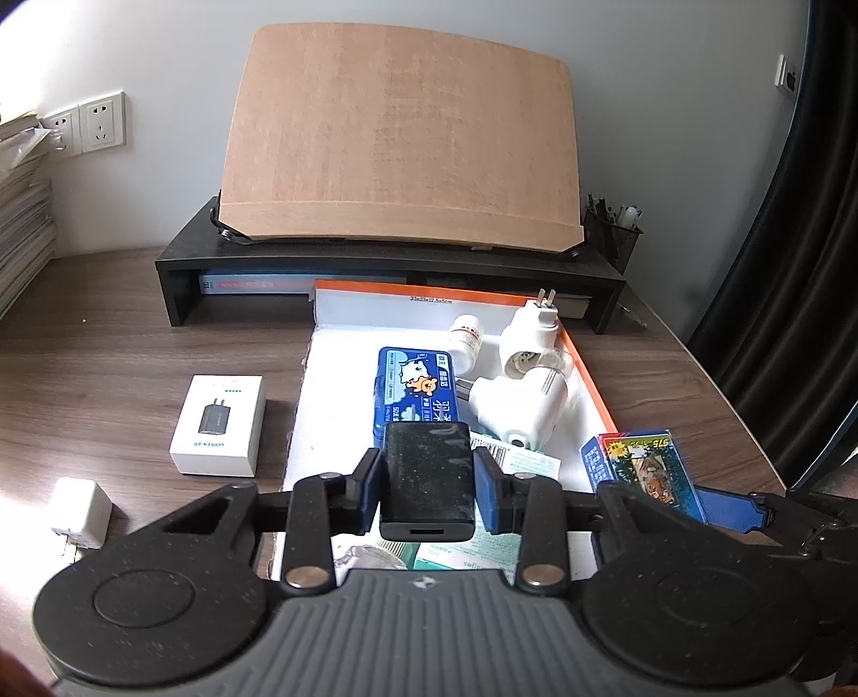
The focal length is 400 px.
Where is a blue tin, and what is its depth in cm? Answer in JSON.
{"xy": [416, 394], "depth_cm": 28.1}
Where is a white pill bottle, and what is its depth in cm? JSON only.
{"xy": [468, 343], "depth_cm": 33.8}
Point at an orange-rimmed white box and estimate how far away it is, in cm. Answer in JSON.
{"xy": [344, 386], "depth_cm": 32.1}
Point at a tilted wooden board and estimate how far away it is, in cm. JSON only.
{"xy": [397, 140], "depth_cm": 36.1}
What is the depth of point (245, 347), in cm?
34.4
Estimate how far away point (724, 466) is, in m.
0.308
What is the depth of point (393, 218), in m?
0.357
